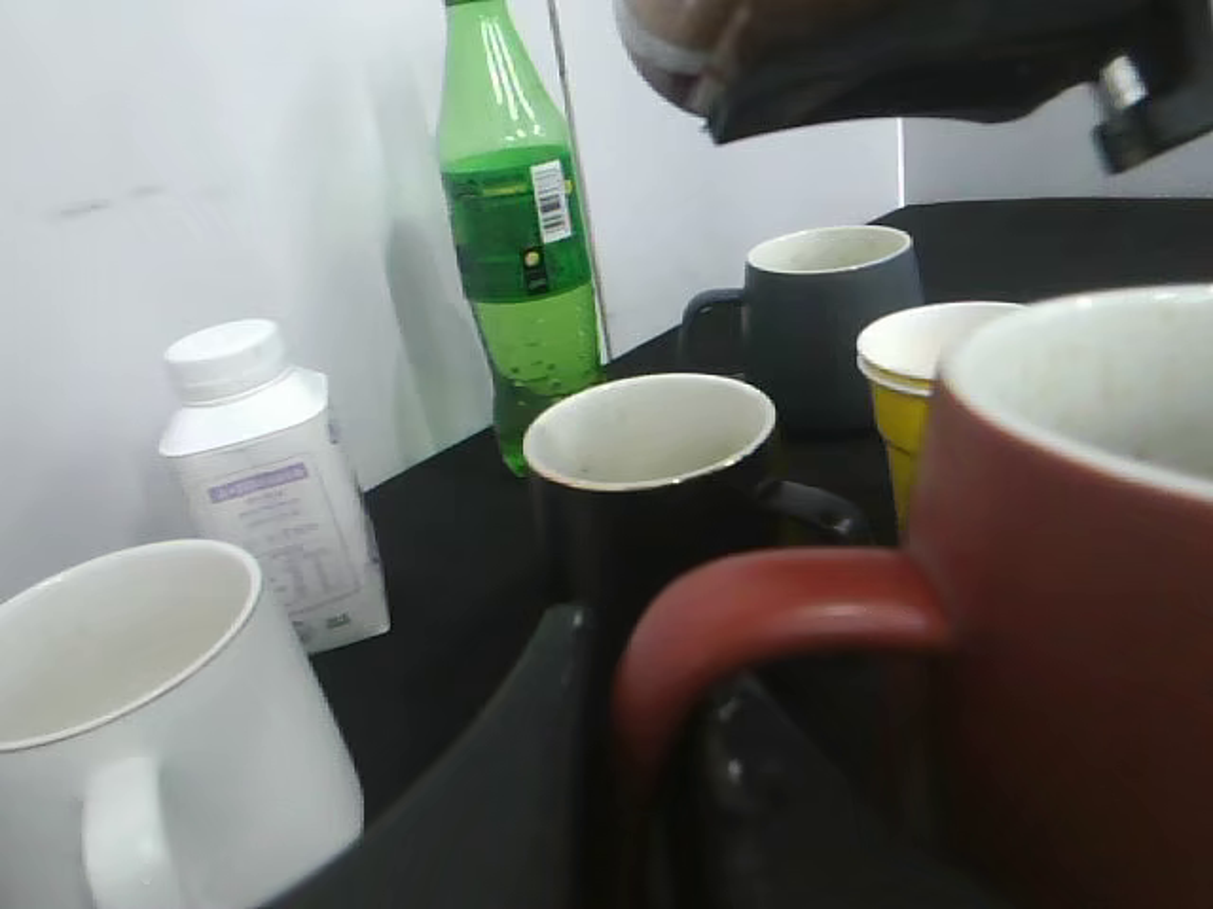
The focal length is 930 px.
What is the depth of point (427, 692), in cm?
31.9
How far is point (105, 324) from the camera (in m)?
0.382
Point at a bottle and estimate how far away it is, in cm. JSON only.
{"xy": [503, 133], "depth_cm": 39.5}
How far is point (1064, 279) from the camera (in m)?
0.585
